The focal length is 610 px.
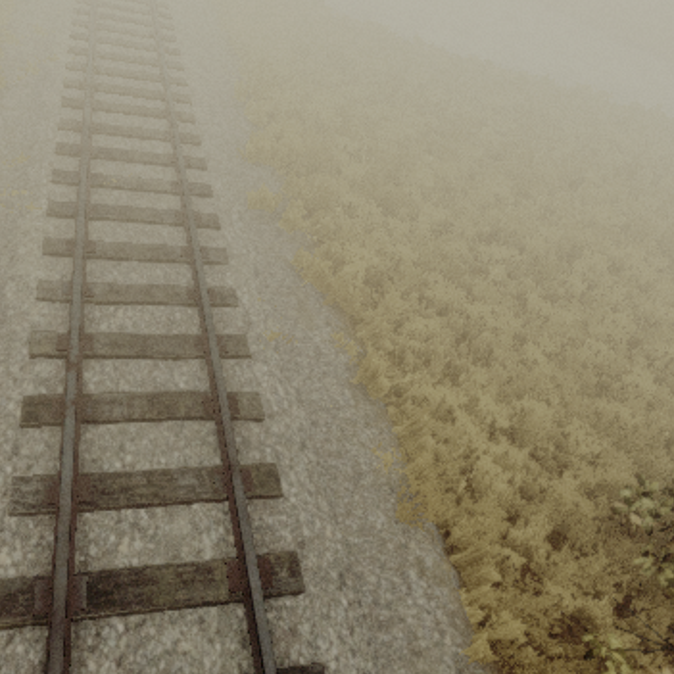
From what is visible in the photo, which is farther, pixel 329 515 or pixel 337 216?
pixel 337 216

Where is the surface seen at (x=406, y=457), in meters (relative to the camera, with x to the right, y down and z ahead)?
(0.83, 1.48, 7.37)

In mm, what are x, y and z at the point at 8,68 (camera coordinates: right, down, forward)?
(-6866, -5566, 13065)

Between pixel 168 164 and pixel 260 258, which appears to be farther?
pixel 168 164

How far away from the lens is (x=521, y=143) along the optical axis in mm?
17179

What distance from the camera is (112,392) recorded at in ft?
21.5

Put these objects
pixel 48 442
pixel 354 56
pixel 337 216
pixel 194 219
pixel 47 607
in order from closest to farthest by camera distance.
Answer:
pixel 47 607 → pixel 48 442 → pixel 194 219 → pixel 337 216 → pixel 354 56

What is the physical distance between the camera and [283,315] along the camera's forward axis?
866cm

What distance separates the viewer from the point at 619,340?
414 inches

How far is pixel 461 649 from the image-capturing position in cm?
550

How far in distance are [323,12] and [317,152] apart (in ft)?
43.2

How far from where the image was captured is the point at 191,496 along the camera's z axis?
5.77m

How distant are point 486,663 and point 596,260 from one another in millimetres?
8918

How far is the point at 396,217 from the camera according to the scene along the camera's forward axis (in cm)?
1268

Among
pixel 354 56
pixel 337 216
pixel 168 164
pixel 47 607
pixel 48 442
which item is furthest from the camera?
pixel 354 56

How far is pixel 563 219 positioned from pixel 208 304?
9.43m

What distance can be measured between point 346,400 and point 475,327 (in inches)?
138

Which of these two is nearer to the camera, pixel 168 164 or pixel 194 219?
pixel 194 219

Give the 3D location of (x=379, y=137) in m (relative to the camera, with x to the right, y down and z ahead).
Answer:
(1.00, -4.77, 15.28)

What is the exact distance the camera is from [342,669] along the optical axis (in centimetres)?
490

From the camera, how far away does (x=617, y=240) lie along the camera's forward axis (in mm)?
14286

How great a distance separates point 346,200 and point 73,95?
573 centimetres
